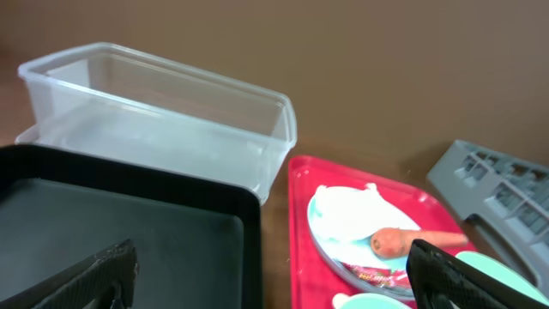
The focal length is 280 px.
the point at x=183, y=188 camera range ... 0.322 meters
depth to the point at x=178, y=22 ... 0.518 meters
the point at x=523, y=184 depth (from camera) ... 0.627 meters
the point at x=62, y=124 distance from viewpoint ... 0.315 meters
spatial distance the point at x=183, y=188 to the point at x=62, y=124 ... 0.156 meters
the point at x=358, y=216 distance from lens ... 0.414 meters
